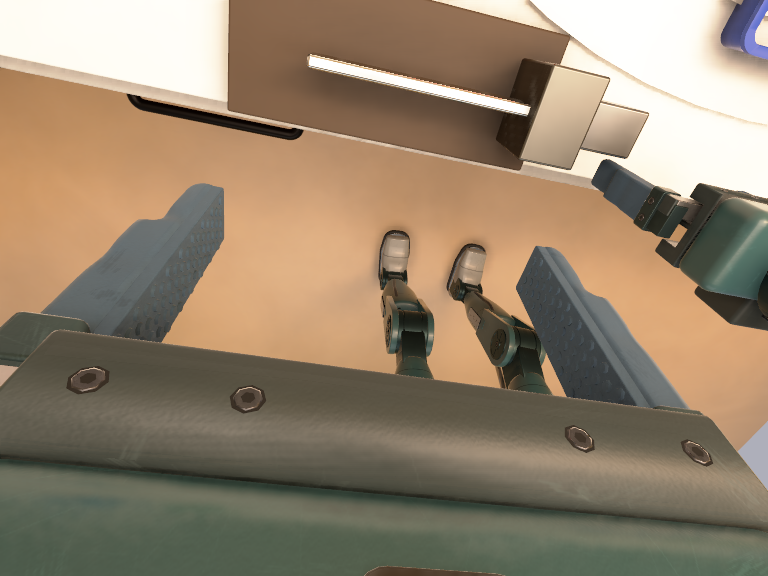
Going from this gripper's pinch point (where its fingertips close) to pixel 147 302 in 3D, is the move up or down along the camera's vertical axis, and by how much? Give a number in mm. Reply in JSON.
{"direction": "down", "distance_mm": 20}

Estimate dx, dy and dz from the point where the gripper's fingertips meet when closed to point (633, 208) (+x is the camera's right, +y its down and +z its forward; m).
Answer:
(0.162, -0.034, 0.118)

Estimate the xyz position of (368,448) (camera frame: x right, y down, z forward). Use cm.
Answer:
(-0.2, 2.1, 5.6)

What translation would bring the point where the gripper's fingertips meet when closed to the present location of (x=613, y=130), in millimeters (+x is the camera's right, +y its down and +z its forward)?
(158, -91, 135)

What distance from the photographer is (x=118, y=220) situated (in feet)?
4.268

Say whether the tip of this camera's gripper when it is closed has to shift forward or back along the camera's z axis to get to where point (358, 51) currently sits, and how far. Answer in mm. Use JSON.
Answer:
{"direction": "forward", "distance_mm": 150}

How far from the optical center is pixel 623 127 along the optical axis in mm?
286

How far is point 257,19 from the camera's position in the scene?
0.289 meters

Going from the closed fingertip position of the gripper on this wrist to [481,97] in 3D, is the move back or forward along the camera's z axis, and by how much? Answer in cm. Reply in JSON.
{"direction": "forward", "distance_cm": 12.4}

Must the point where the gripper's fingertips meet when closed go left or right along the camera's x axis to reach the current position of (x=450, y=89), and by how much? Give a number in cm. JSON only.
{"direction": "right", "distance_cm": 4.4}

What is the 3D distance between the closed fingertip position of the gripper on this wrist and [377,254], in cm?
124.9

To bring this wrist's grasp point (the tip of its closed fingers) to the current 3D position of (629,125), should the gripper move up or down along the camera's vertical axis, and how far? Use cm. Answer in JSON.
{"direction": "up", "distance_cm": 9.4}

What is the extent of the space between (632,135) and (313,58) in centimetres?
22.0

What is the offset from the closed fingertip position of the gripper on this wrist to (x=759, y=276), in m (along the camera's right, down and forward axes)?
(0.200, 0.011, 0.070)

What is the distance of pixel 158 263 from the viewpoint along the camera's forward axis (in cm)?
9.9

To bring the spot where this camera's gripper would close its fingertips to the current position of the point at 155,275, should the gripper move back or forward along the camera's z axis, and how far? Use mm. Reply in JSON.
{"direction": "back", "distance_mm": 56}

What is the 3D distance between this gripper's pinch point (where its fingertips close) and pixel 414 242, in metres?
1.238

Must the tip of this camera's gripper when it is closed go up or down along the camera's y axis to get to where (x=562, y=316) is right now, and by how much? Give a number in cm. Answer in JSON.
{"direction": "down", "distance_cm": 2.6}
